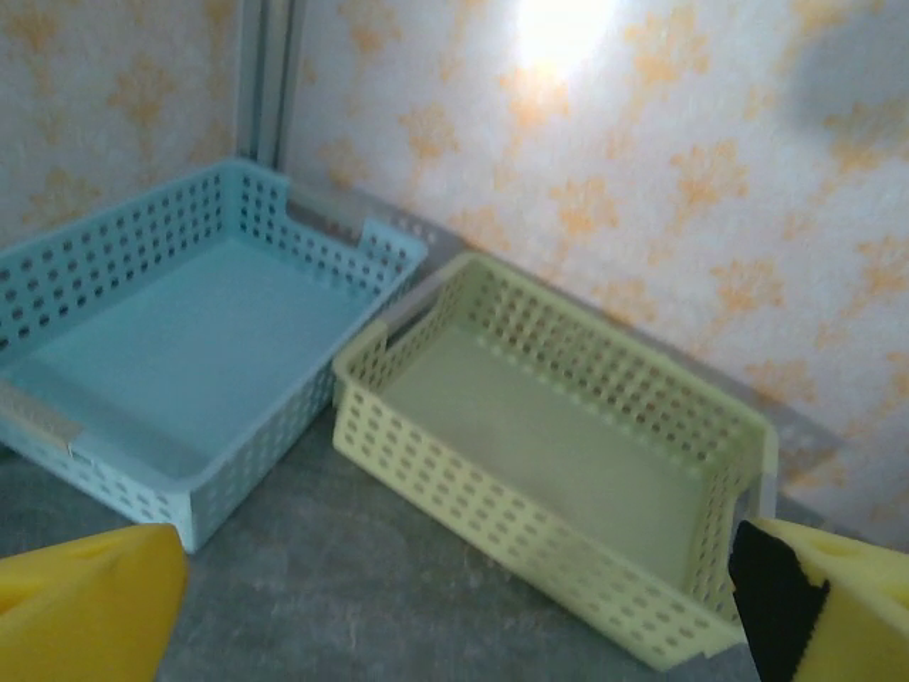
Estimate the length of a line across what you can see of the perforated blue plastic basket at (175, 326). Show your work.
Actual size ~ 21.4 cm
Opposite edges: (38, 239), (322, 407)
Size in the image = sqrt((322 - 38)**2 + (407 - 239)**2) = 330 px
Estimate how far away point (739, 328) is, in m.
0.454
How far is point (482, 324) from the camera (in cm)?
53.1
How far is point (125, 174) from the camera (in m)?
0.404
